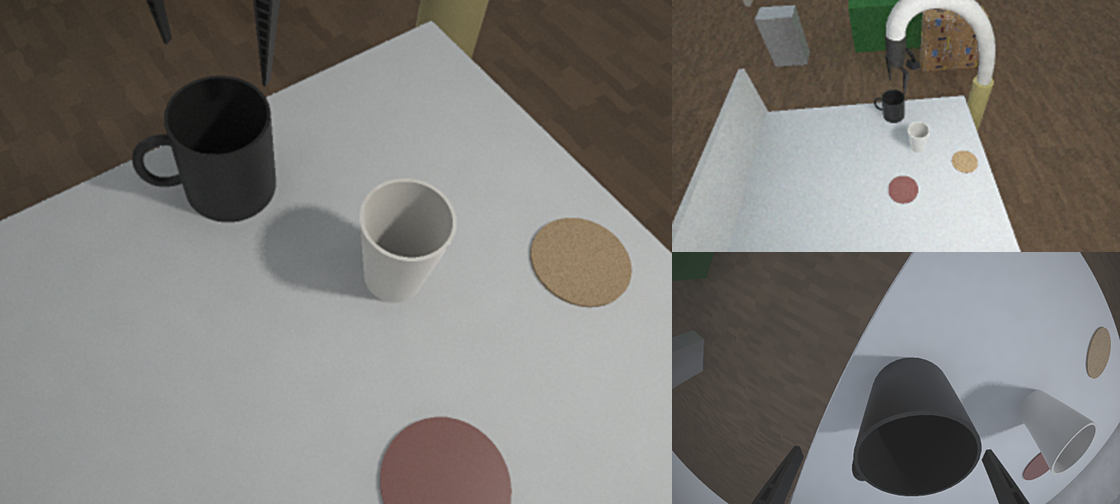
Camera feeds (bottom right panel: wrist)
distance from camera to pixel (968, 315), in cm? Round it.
17 cm

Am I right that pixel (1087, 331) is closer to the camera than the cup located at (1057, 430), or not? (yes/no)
No

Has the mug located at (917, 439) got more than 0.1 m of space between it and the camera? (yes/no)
Yes

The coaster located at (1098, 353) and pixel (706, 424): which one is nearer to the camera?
The coaster located at (1098, 353)

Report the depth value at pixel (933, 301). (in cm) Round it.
17 cm

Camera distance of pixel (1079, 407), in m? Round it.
0.22 m

